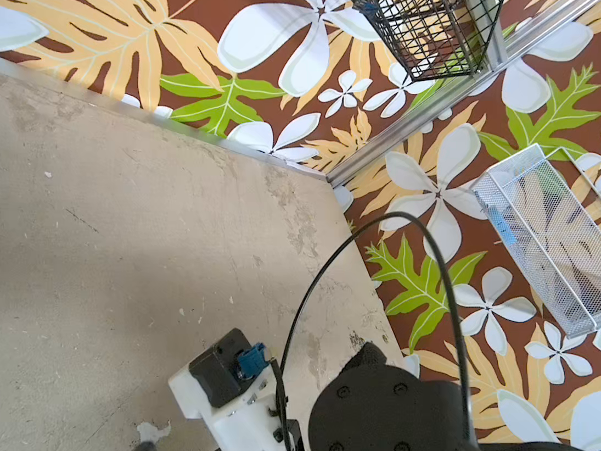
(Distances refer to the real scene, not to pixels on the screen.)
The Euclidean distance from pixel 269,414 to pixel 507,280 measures 61.9 centimeters.
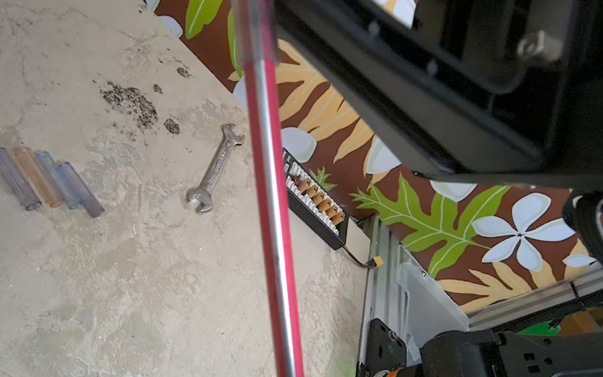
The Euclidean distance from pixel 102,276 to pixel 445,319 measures 57.2 centimeters.
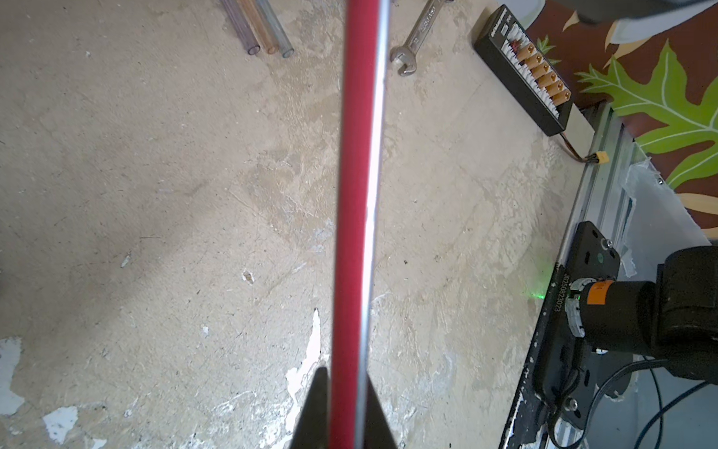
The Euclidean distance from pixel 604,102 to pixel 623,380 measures 35.3 centimeters.
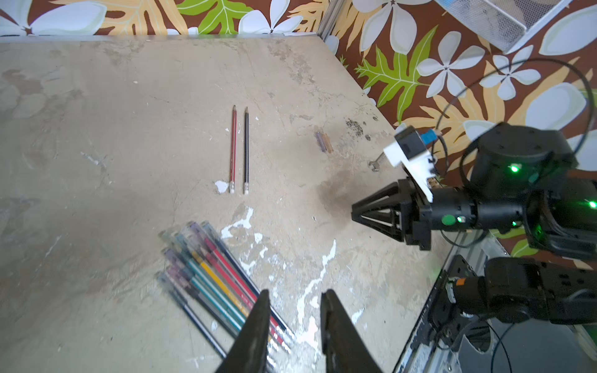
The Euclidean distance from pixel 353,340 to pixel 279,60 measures 61.3 centimeters.
